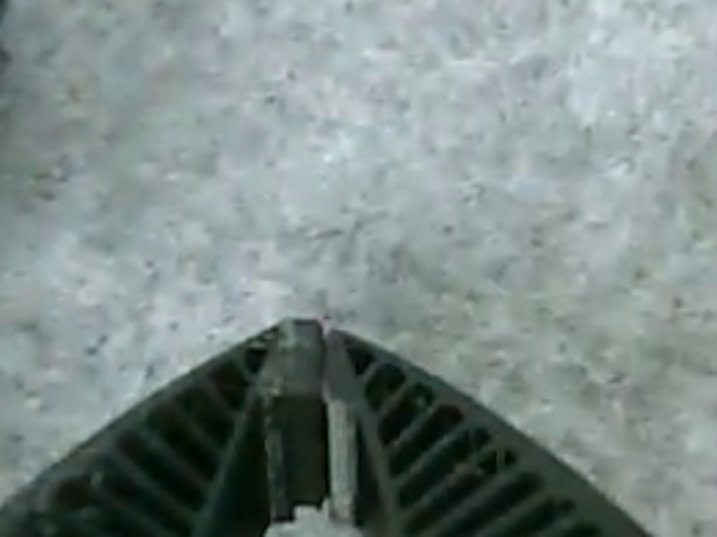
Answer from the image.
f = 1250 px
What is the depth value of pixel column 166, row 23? Around 13.2 centimeters.
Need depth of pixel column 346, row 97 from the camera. Around 13.4 centimeters.
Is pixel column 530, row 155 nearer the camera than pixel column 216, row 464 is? No.
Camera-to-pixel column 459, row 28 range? Around 13.3 centimeters.
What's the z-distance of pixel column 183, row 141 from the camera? Around 13.4 centimeters.
